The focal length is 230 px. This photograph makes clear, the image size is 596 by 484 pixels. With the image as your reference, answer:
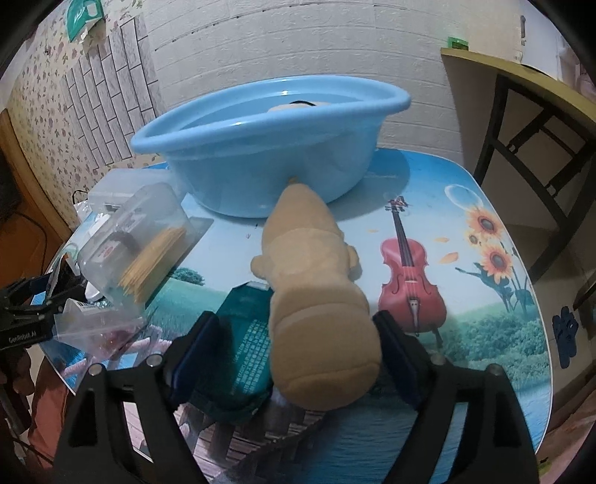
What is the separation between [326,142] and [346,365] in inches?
4.52

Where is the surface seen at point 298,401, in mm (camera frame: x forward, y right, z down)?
(70, 1, 54)

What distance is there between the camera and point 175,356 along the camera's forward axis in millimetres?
72

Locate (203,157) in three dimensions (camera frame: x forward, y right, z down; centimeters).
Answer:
(12.0, -5.5, -5.6)

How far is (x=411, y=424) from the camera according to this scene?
0.078 metres

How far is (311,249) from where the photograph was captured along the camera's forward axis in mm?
102

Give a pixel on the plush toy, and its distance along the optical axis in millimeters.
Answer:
(317, 305), 83 millimeters

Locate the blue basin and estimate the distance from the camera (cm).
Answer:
(261, 149), 11.4 cm

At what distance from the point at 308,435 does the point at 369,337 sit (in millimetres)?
61

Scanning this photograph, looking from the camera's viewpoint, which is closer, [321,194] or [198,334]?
[198,334]

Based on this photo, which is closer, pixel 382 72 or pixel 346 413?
pixel 346 413

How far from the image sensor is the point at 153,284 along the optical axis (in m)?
0.146

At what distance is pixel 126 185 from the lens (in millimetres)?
198

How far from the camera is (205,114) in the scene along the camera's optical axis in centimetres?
23.8

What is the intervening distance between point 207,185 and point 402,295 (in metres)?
0.150

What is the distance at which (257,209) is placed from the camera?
6.55 inches

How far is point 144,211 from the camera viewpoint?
131 millimetres

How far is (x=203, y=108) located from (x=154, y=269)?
8.58 inches
